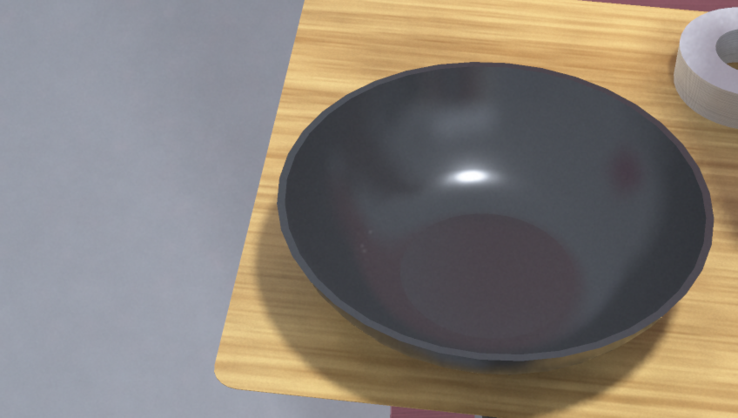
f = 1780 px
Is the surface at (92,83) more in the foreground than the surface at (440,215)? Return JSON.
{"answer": false}
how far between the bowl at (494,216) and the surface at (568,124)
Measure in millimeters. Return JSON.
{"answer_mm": 49}
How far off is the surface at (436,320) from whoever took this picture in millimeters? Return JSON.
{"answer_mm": 683}
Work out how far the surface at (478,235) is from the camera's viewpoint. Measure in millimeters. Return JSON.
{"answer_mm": 718}
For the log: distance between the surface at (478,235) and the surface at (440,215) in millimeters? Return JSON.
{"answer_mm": 18}
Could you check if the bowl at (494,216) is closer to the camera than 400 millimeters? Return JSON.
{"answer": false}
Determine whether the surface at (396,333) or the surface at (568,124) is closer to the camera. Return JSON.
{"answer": "surface at (396,333)"}
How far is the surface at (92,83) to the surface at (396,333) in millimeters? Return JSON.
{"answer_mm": 1556}
